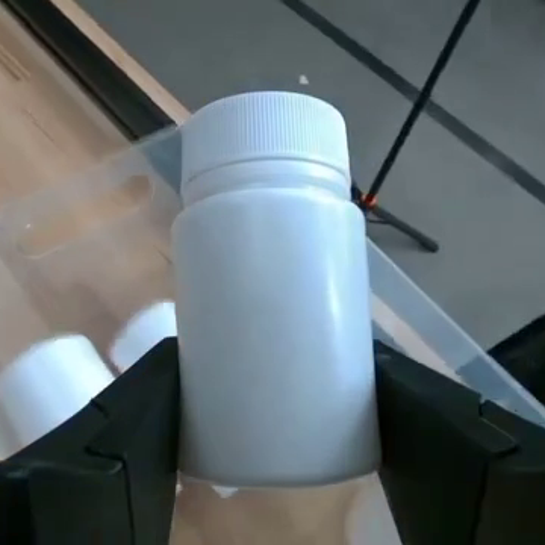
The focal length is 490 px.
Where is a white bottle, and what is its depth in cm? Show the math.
Pixel: (279, 421)
Opposite edges: (267, 92), (281, 484)
Apparent span = √((281 - 267)² + (484 - 92)²) = 392 px
Real span ≈ 7.0 cm
Depth = focal length · real span / apparent span = 490 · 7.0 / 392 = 8.8 cm
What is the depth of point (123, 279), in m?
0.241
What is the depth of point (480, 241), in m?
1.346
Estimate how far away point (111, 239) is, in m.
0.251
